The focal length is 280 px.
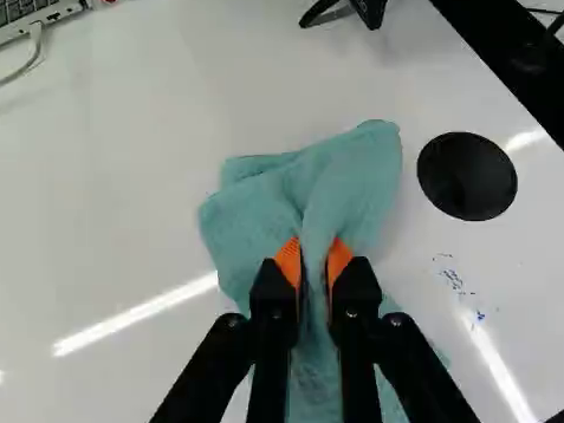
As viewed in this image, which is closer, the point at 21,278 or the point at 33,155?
the point at 21,278

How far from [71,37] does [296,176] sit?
1.154 ft

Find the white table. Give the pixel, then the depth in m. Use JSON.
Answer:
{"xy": [76, 190], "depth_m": 0.284}

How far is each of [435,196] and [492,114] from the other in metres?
0.111

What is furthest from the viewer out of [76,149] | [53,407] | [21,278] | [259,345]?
[76,149]

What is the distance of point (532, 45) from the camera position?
272 mm

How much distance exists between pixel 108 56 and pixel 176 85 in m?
0.099

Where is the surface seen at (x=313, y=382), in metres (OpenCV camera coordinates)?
(0.019, 0.097, 0.163)

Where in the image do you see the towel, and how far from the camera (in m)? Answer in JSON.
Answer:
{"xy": [242, 227], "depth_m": 0.211}

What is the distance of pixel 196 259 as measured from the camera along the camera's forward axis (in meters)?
0.249

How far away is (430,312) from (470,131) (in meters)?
0.174

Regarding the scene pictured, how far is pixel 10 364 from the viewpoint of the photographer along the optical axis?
0.242 m

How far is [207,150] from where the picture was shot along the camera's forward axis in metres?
0.281

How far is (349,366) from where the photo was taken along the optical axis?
0.105 m

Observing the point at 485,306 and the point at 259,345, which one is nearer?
the point at 259,345

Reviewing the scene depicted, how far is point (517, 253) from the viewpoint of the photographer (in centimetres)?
21.5

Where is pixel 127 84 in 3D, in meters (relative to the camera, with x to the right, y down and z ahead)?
(-0.166, -0.138, 0.319)

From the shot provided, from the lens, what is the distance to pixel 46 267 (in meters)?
0.264

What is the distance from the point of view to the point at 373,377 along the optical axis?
0.329ft
